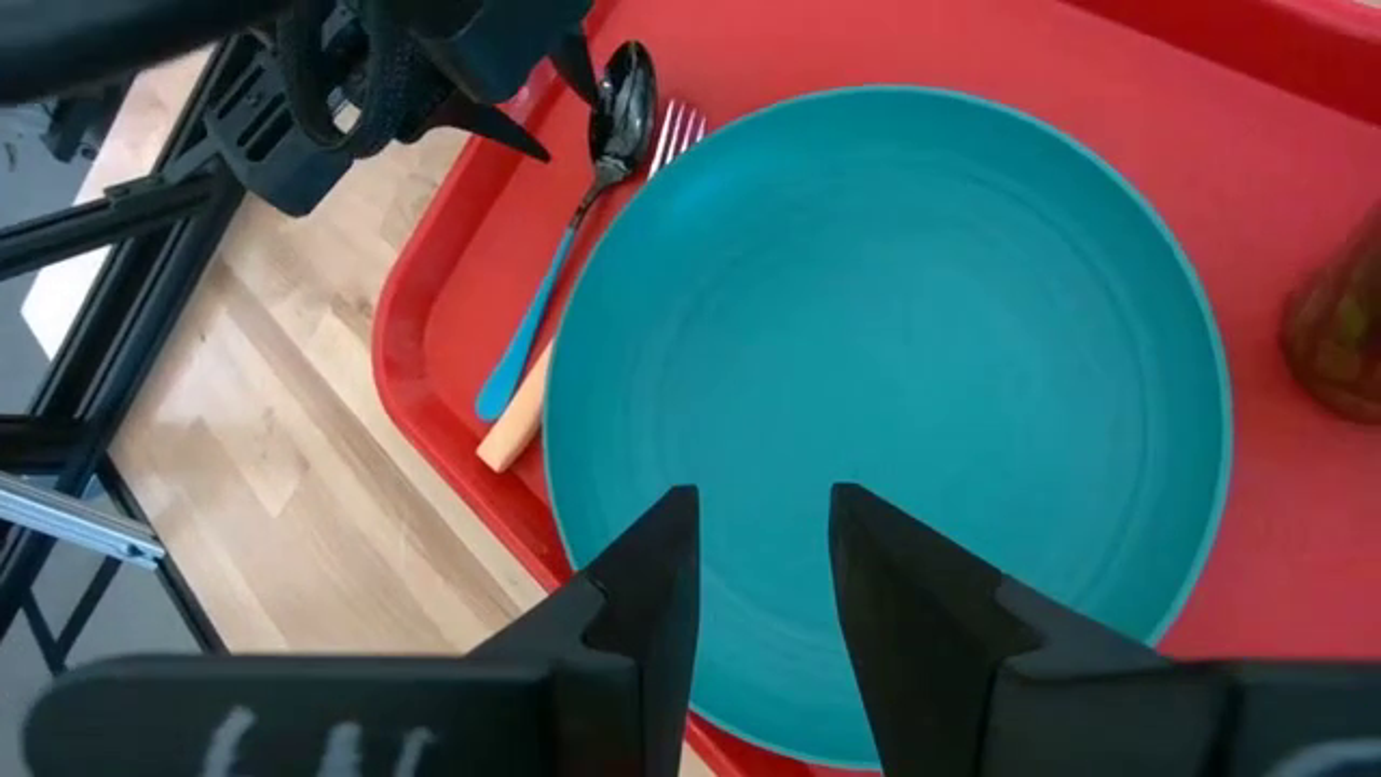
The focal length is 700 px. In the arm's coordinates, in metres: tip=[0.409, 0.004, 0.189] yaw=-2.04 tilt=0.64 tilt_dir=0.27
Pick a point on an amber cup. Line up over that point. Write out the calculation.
Amber cup: at (1338, 324)
Going straight down, the gripper lands at: (933, 482)
Error right in the picture ≈ 0.116 m
Error up in the picture ≈ 0.046 m
Picture right, in the arm's axes = (cos(yaw), sin(yaw)) = (cos(-2.04), sin(-2.04)) = (-0.452, -0.892)
Picture up, in the arm's axes = (-sin(yaw), cos(yaw)) = (0.892, -0.452)
Move = error right × picture right + error up × picture up = 0.116 × (-0.452, -0.892) + 0.046 × (0.892, -0.452) = (-0.011, -0.124) m
Goal = tip + move = (0.409, 0.004) + (-0.011, -0.124) = (0.398, -0.120) m
Length of the move = √((-0.011)² + (-0.124)²) = 0.124 m
Lined up before the move (within 0.02 m)? 0.124 ≥ 0.02, so no
